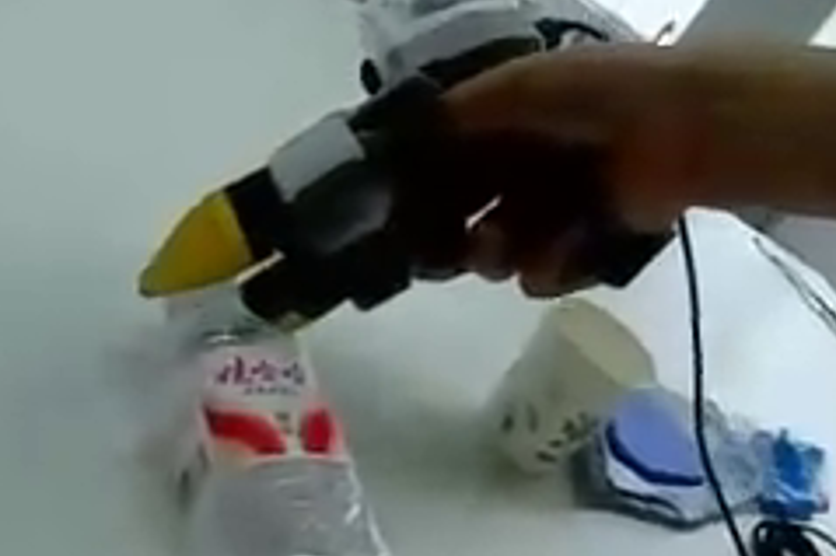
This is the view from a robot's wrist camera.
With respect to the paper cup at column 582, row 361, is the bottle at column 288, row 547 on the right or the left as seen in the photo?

left

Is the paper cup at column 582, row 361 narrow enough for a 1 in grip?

no

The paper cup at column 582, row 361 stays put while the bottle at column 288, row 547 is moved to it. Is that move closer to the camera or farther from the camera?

farther

